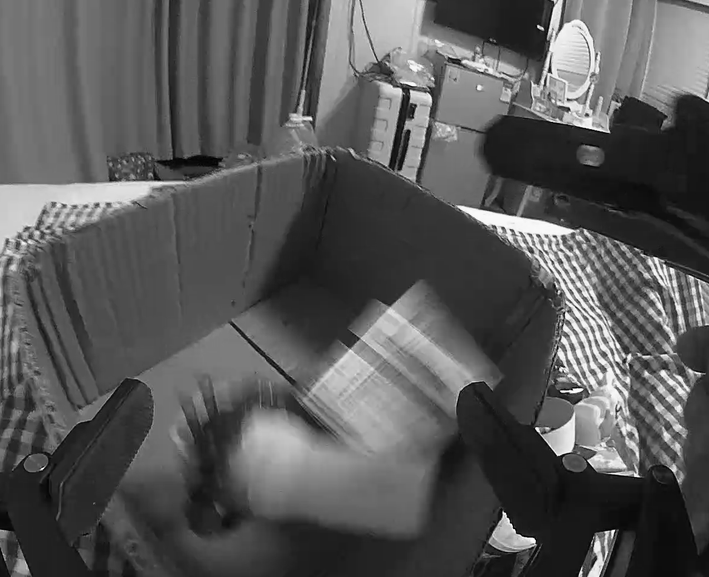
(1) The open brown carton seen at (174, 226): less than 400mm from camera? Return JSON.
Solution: {"result": true}
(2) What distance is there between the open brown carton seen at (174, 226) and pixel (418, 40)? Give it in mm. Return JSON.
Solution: {"result_mm": 2044}
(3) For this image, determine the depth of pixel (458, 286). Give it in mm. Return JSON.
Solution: {"result_mm": 287}
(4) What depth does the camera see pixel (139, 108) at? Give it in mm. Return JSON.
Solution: {"result_mm": 1562}
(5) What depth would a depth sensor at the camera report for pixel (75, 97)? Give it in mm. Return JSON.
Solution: {"result_mm": 879}
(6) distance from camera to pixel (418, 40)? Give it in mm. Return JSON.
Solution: {"result_mm": 1699}
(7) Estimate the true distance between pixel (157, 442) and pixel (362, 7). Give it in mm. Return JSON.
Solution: {"result_mm": 2095}
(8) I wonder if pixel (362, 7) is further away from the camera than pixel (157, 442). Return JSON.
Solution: {"result": true}
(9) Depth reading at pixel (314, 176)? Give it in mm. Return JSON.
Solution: {"result_mm": 299}
